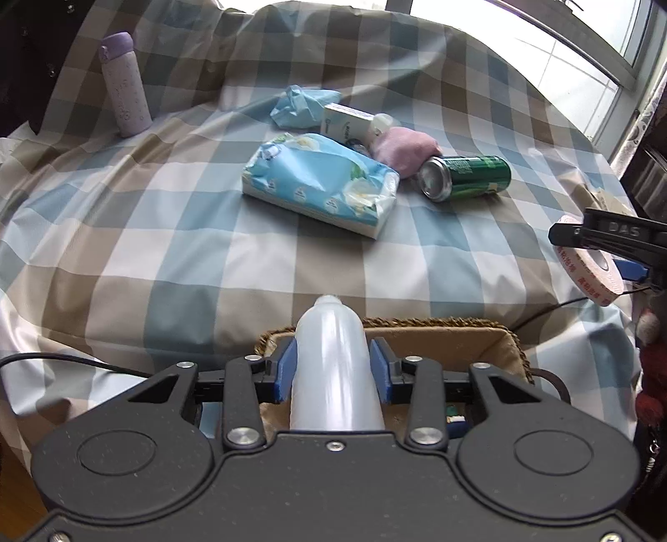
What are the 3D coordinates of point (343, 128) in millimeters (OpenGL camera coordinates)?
(11, 200, -402)

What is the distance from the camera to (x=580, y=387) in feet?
0.68

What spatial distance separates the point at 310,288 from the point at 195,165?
230 millimetres

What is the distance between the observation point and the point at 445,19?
7.267 feet

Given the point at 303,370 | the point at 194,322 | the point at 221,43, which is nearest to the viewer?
the point at 303,370

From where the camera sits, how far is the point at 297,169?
0.28 meters

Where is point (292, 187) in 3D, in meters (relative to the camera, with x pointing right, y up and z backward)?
(-0.041, 0.079, -0.282)

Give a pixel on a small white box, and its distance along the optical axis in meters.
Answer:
(348, 123), 0.394 meters

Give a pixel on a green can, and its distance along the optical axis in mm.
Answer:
[466,177], 337 mm

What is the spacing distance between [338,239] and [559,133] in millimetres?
669

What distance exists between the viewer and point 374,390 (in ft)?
0.38

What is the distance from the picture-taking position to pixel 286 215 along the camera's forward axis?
12.10 inches

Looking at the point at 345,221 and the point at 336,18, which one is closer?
the point at 345,221

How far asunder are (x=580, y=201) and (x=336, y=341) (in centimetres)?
56.5

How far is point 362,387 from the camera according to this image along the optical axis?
113 millimetres

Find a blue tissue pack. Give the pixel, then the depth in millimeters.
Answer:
(321,183), 276 millimeters

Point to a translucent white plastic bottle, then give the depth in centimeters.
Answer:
[333,346], 13.0 centimeters

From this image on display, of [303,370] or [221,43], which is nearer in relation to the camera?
[303,370]

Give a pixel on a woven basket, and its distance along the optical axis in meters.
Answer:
(492,338), 0.257 meters

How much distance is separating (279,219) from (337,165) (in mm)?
78

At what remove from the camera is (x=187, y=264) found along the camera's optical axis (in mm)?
255

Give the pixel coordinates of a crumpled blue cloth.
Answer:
(300, 104)

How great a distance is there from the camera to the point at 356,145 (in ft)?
1.24
